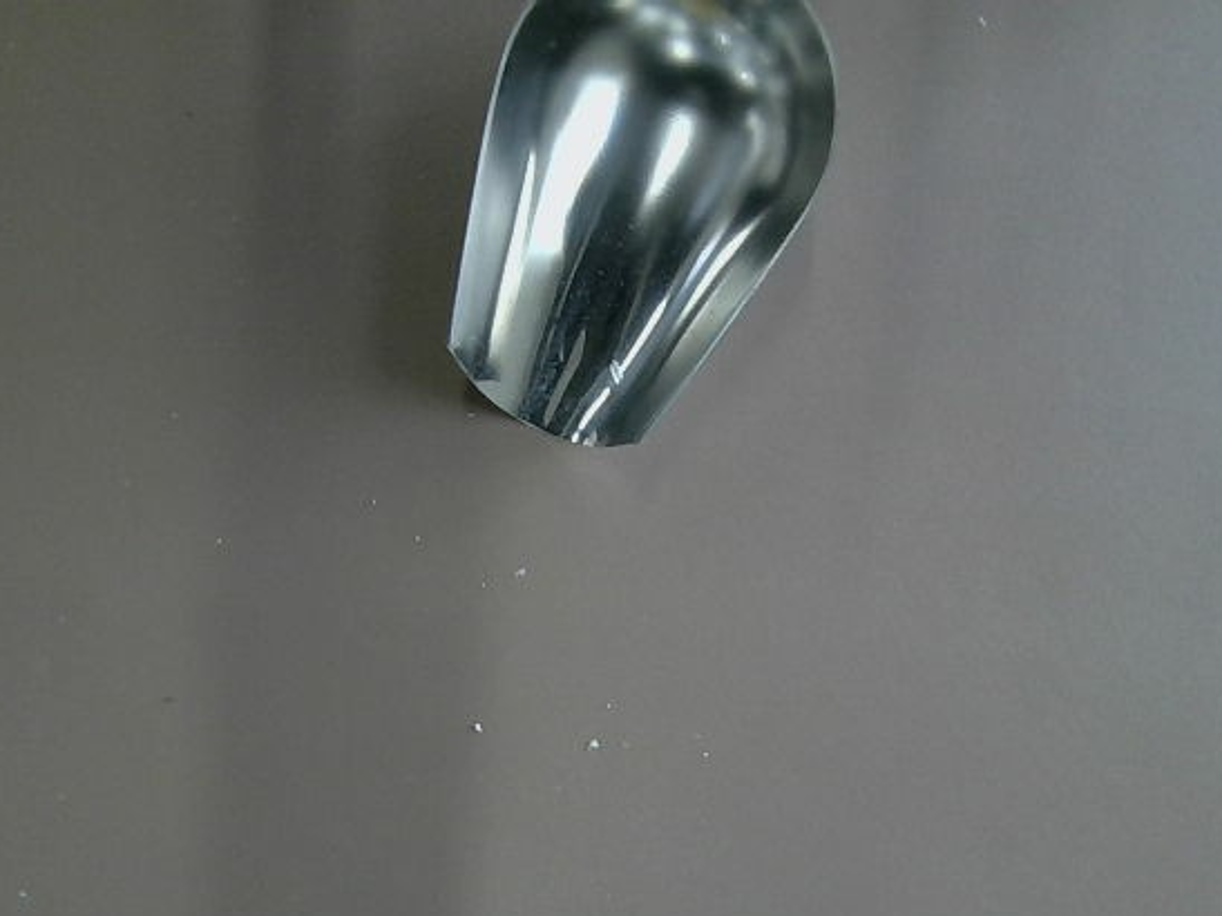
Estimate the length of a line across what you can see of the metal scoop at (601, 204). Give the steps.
True span ≈ 9.2 cm
Endpoints: (474, 179), (788, 242)
Apparent span = √((788 − 474)² + (242 − 179)²) = 320 px
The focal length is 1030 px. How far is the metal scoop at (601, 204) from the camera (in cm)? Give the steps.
Depth = focal length × true span ÷ apparent span = 1030 × 9.2 ÷ 320 = 29.6 cm
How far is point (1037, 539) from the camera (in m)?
0.338
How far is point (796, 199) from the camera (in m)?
0.295
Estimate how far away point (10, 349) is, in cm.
34.4
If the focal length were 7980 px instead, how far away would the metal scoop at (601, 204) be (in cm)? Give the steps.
Depth = focal length × true span ÷ apparent span = 7980 × 9.2 ÷ 320 = 229.4 cm
